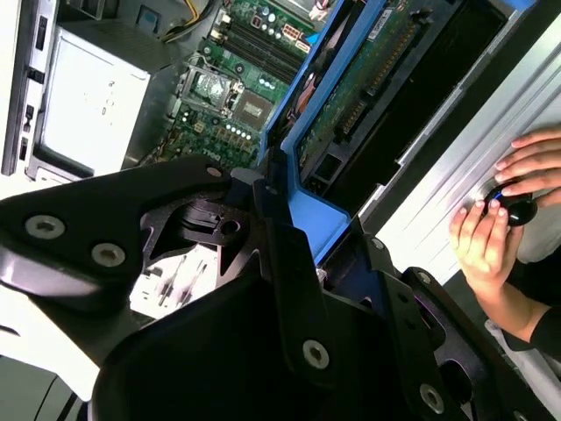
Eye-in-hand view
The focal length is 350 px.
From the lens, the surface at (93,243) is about 3 inches away.
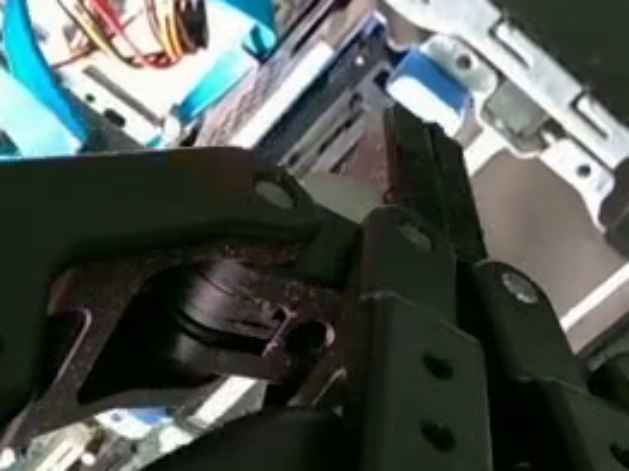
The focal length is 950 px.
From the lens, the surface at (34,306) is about 3 inches away.
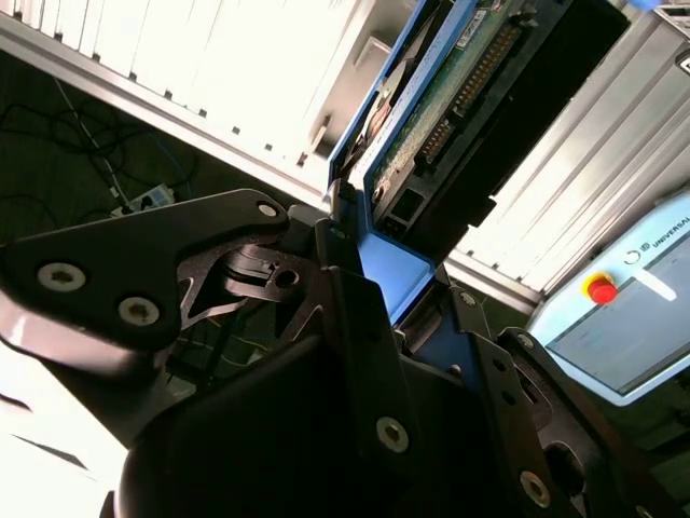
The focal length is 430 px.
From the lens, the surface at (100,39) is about 17 inches away.
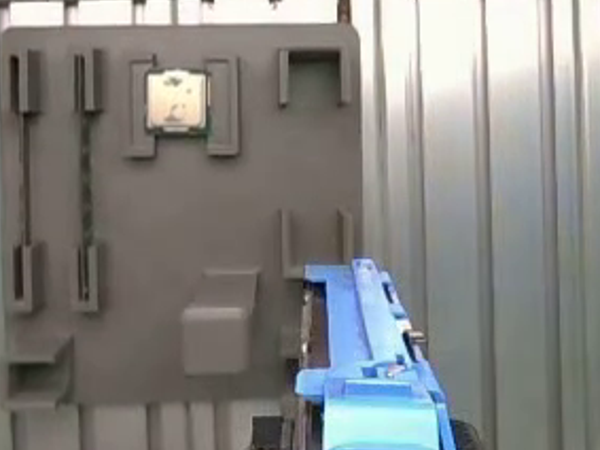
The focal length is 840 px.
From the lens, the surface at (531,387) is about 20 inches away.
